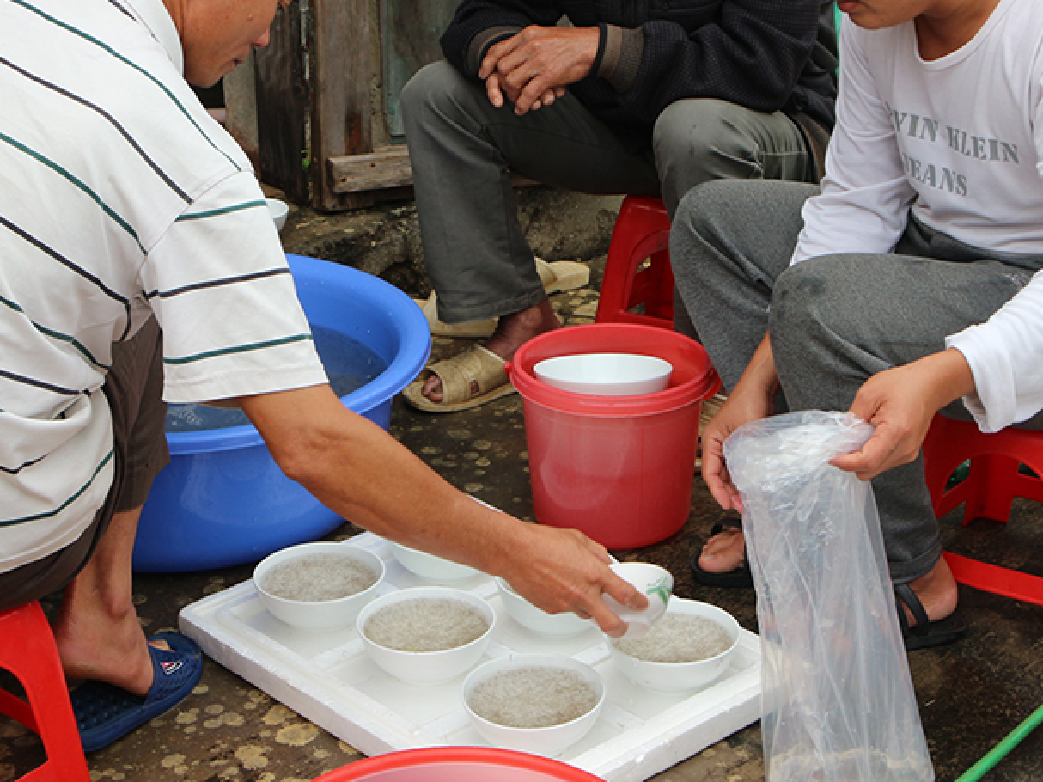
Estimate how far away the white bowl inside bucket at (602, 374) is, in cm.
241.0
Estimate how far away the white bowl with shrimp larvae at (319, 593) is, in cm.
209.8
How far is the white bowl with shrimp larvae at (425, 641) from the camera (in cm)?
195.8
